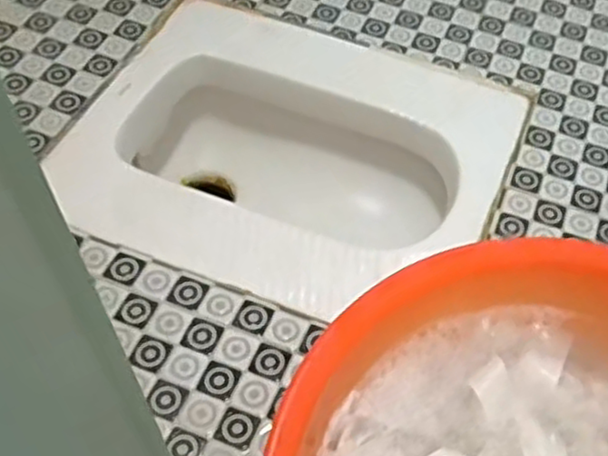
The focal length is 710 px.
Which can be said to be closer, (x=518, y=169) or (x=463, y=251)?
(x=463, y=251)

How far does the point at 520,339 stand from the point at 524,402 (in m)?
0.065

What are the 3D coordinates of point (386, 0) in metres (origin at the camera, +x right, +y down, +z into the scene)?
(0.120, -0.324, 1.032)

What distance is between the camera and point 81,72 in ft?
3.086

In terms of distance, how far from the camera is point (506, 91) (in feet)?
3.055

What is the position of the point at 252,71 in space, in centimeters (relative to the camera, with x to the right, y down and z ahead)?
(-6.6, -20.6, 96.3)

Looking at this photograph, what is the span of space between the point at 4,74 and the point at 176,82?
0.209 meters

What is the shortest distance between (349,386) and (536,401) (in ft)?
0.552

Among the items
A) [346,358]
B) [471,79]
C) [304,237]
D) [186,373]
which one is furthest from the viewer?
[471,79]

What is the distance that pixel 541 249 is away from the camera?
61.5cm

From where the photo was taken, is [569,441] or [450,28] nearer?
[569,441]

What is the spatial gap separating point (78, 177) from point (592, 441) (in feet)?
2.018

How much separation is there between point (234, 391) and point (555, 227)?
409 mm

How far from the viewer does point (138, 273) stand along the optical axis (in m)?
0.761

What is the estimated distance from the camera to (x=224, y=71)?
969 millimetres

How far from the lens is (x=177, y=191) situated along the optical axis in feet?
2.770

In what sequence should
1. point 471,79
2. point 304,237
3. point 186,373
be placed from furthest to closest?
1. point 471,79
2. point 304,237
3. point 186,373

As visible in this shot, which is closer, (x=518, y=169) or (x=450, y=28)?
(x=518, y=169)

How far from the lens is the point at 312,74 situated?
3.137 feet

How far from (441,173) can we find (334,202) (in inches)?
6.10

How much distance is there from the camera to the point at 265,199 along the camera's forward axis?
101.1cm

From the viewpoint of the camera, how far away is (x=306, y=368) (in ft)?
1.745

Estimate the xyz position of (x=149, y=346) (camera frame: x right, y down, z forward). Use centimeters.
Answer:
(-15.1, 11.8, 70.9)
